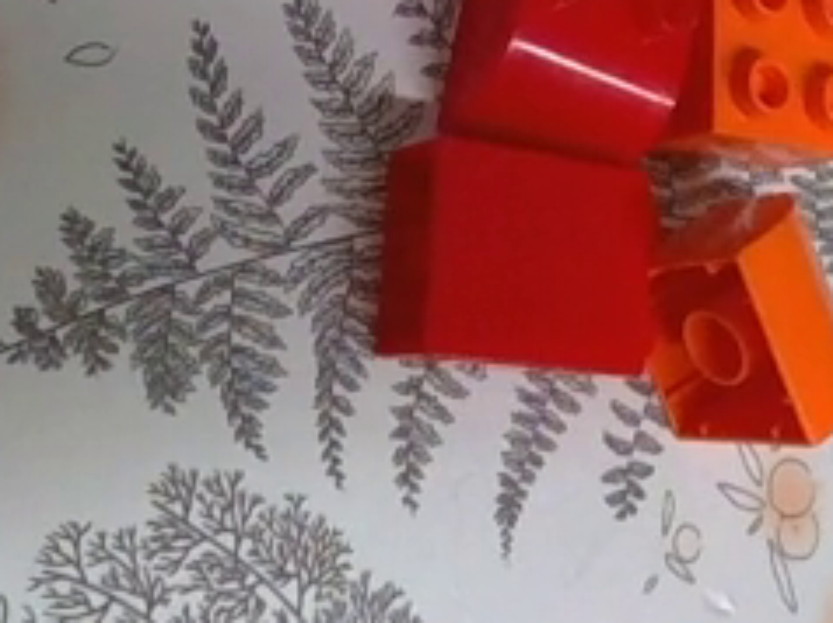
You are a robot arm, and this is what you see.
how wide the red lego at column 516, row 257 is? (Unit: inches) 1.6 inches.
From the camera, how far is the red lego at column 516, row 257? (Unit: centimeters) 19.7 centimeters.
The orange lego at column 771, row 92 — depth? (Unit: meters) 0.219 meters.
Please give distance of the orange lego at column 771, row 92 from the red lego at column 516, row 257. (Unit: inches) 2.1 inches.
